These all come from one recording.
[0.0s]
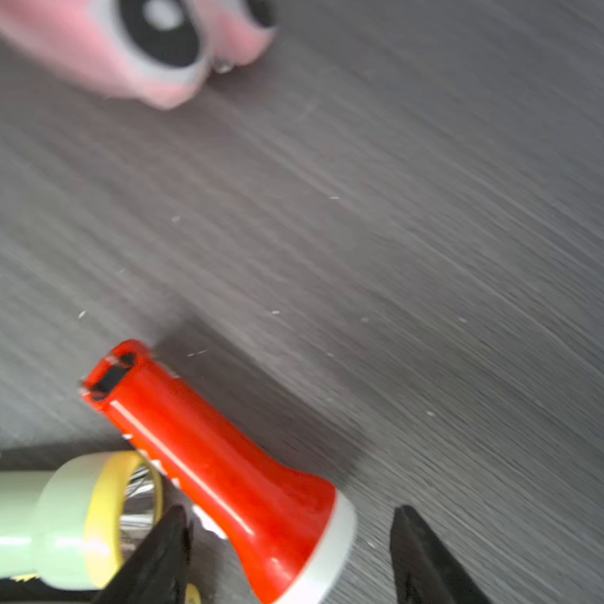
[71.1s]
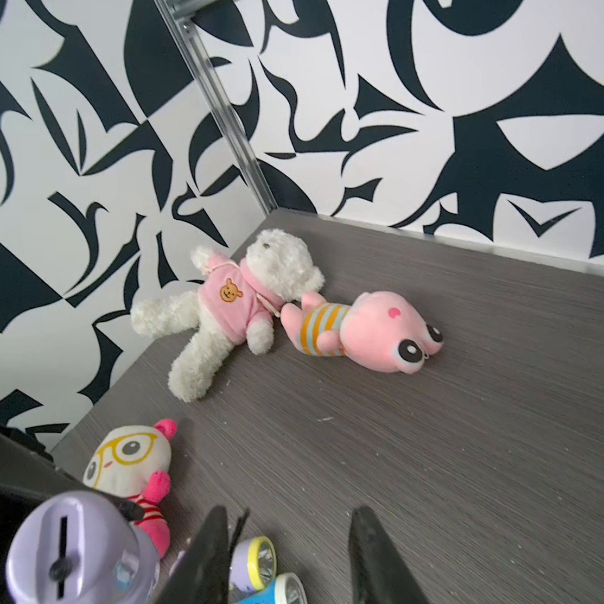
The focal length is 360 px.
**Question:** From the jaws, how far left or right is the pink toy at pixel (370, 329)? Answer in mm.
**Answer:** 84mm to the right.

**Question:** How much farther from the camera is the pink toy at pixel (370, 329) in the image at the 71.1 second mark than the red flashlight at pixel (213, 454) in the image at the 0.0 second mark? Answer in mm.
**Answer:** 307mm.

